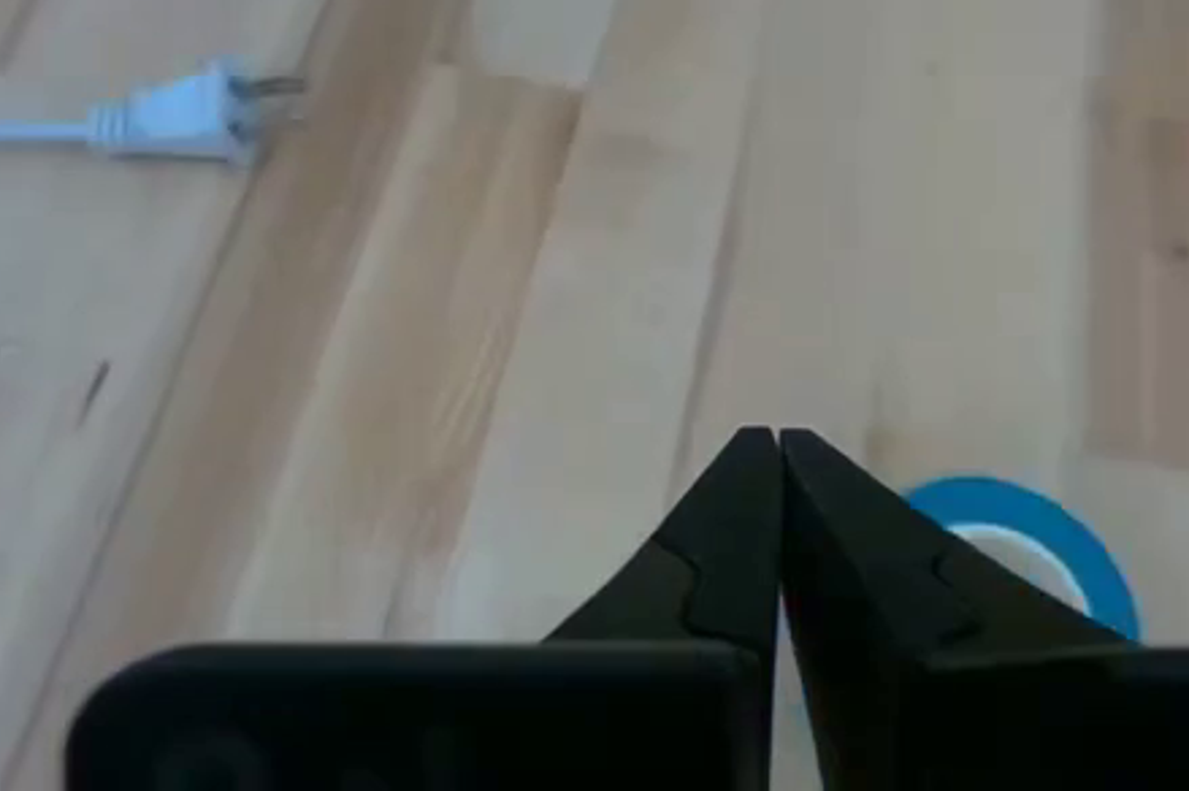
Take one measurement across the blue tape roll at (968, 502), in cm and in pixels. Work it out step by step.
Actual size: about 4.3 cm
Edges: (944, 480), (1131, 595)
Size in pixels = sqrt((1131 - 944)^2 + (595 - 480)^2) = 220 px
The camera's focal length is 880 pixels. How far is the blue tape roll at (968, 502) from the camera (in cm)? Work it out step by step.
Depth = focal length * actual size / size in pixels = 880 * 4.3 / 220 = 17.2 cm
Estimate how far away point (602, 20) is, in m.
0.247
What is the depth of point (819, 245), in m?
0.226
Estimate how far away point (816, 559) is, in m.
0.083
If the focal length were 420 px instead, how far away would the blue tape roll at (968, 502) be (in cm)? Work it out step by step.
Depth = focal length * actual size / size in pixels = 420 * 4.3 / 220 = 8.2 cm
